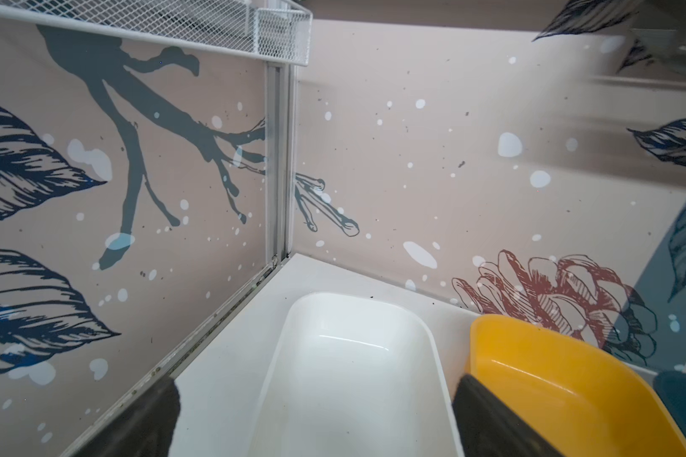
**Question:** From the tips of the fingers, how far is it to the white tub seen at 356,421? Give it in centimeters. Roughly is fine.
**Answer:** 25 centimeters

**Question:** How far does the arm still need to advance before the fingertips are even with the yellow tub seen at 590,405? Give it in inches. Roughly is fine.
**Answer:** 5 inches

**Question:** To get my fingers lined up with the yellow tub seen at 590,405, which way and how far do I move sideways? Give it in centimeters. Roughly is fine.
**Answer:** 31 centimeters to the right

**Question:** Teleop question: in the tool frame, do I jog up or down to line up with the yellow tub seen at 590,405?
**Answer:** down

